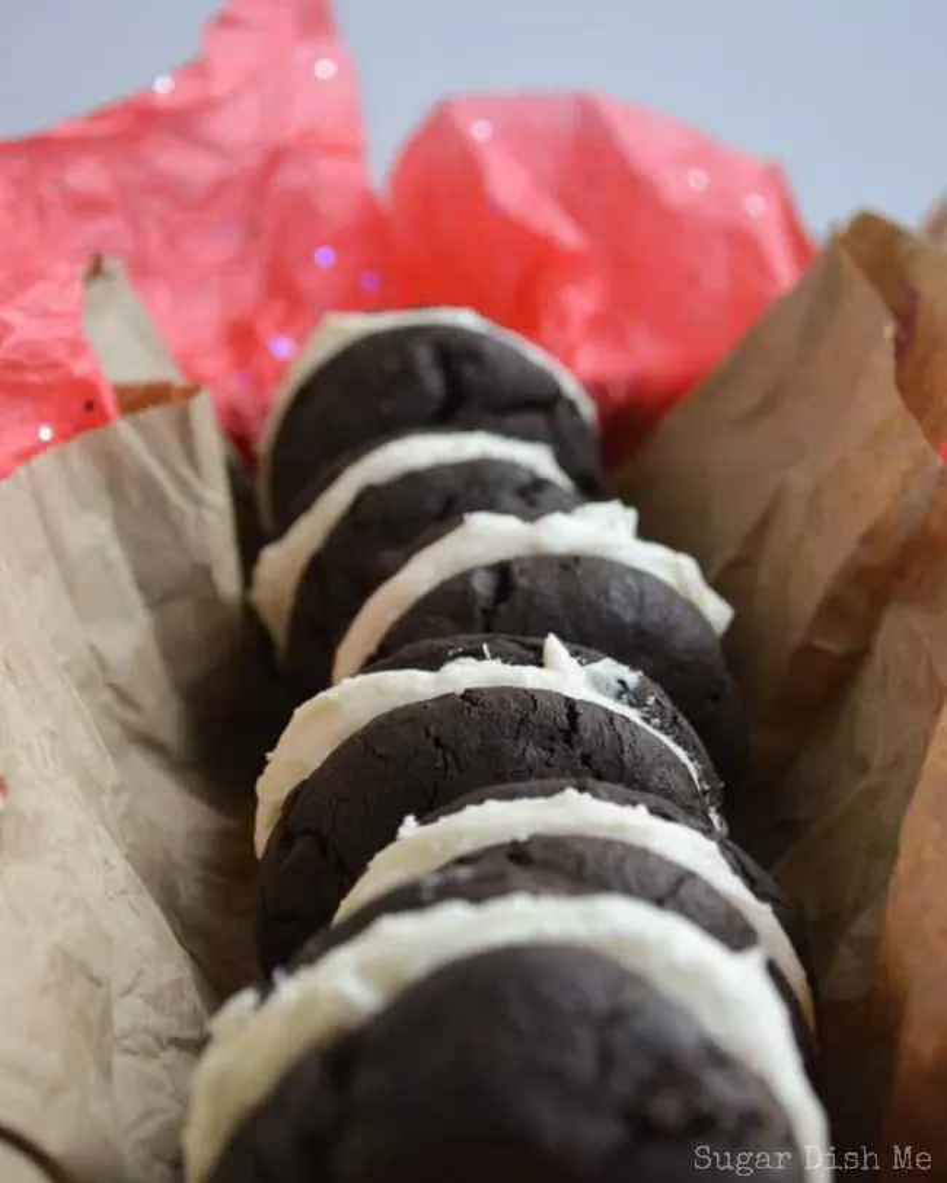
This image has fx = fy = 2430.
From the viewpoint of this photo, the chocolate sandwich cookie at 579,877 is 247 mm away.
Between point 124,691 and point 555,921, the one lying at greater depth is point 124,691.
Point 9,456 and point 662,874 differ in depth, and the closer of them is point 662,874.
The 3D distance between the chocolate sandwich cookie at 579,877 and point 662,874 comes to 11 mm.
